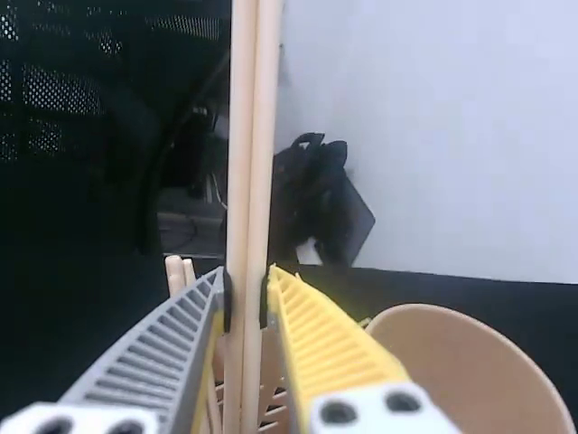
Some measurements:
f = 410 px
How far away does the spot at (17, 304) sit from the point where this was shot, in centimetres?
Roughly 32.8 cm.
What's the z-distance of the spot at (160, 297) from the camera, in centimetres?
Roughly 37.7 cm.
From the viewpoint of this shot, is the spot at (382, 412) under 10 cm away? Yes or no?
Yes.
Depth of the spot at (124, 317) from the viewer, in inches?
Roughly 13.7 in.
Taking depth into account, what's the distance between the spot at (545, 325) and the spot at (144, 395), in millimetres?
Roughly 571 mm.
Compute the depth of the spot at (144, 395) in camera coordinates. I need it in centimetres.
Roughly 7.9 cm.
